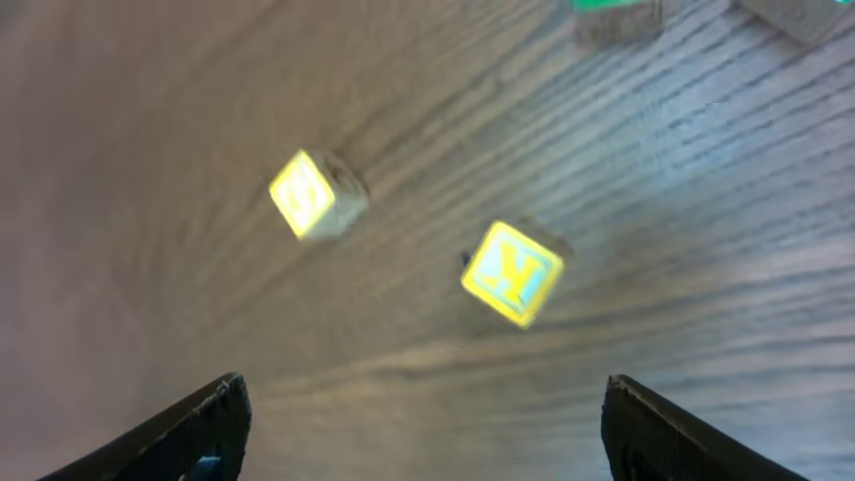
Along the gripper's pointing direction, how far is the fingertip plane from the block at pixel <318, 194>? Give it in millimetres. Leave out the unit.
124
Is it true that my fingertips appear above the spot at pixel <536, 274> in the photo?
No
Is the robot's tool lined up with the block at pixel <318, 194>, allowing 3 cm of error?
No
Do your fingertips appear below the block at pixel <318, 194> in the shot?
Yes
